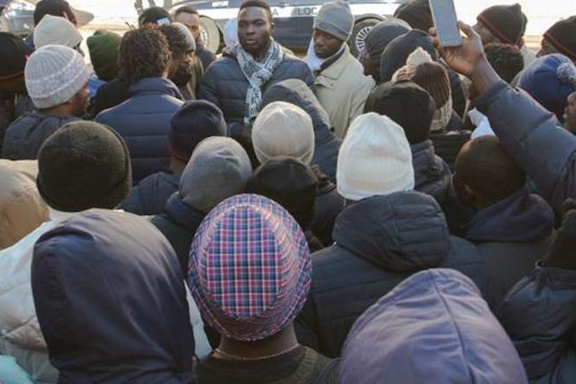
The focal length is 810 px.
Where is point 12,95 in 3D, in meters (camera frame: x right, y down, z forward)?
(-1.65, -0.58, 4.85)

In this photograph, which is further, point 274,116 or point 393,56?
point 393,56

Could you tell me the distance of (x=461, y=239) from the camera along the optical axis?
2969mm

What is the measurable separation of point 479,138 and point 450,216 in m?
0.43

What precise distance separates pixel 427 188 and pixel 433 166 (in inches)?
3.9

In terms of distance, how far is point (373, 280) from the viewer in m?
2.73

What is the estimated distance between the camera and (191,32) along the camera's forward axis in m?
6.82

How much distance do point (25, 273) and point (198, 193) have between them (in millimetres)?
849

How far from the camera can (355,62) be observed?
561 centimetres

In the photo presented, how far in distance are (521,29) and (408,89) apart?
2.83 meters

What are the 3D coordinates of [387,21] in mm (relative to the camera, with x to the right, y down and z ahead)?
(734, -1255, 5969)

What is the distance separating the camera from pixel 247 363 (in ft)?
7.11

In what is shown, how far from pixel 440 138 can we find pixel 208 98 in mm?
1916

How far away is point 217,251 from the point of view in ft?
6.74

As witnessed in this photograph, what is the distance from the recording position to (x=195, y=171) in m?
3.08

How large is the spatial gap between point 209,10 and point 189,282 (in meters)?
12.4

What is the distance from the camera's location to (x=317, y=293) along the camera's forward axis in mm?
2727

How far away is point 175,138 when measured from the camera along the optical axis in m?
3.68

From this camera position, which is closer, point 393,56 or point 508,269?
point 508,269

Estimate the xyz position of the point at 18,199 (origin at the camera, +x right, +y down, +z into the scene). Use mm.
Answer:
(-993, 29, 2986)

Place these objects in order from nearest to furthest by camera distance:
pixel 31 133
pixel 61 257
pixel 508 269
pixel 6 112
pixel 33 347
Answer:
1. pixel 61 257
2. pixel 33 347
3. pixel 508 269
4. pixel 31 133
5. pixel 6 112

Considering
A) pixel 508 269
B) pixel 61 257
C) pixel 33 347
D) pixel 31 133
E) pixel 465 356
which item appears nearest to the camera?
pixel 465 356

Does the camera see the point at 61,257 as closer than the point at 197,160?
Yes
